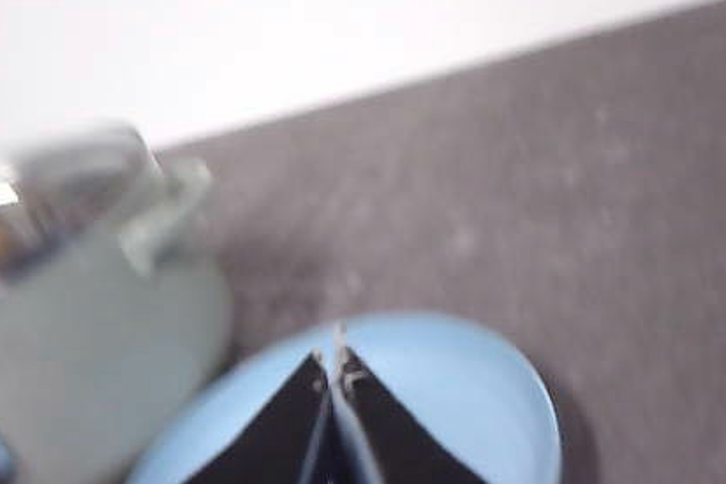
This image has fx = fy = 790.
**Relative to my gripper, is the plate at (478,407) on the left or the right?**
right

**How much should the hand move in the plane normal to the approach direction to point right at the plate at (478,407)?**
66 millimetres to the right / 138 millimetres down

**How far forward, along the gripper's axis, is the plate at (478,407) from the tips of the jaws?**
189 millimetres

